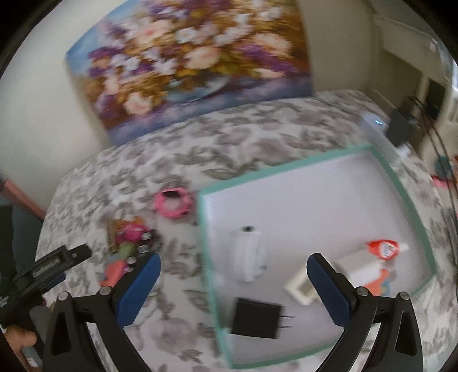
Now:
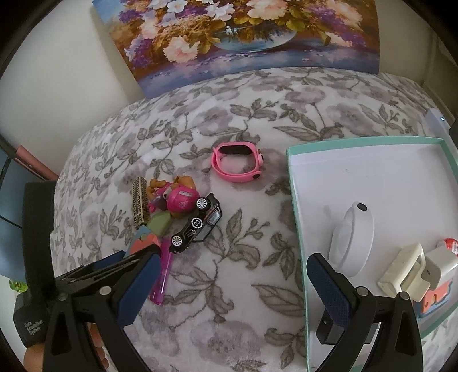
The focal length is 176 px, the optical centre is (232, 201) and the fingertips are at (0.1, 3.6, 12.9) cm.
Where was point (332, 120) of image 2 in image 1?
[250, 156]
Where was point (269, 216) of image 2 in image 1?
[195, 240]
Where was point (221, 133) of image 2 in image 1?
[165, 180]
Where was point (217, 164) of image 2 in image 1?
[160, 206]
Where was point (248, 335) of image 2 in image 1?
[186, 329]
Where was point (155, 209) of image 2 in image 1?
[122, 241]
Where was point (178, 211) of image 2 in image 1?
[134, 242]
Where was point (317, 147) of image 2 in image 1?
[225, 185]
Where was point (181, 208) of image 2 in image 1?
[134, 239]
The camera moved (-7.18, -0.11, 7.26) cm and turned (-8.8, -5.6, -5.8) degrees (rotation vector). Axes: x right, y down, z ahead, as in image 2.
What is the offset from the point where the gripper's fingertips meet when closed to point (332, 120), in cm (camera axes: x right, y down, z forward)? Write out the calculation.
Same point in image 1: (250, 156)
Lens distortion: too large to triangulate
Depth by eye ≈ 19.7 cm
Right of the camera ≈ 14.0 cm
Down from the camera ≈ -11.2 cm
From the fingertips = (right, down, depth) - fingertips = (14.0, -11.2, 19.7) - (0.1, 3.6, 12.9) = (13.9, -14.8, 6.8) cm
Would the fingertips close on that exact spot? no
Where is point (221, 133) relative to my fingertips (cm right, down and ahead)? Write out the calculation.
Same point in image 1: (165, 180)
Lens distortion: too large to triangulate
Depth by eye ≈ 23.9 cm
Right of the camera ≈ -1.5 cm
Down from the camera ≈ -9.8 cm
From the fingertips = (right, down, depth) - fingertips = (-1.5, -9.8, 23.9) - (0.1, 3.6, 12.9) = (-1.6, -13.4, 11.0) cm
Would the fingertips close on that exact spot? no
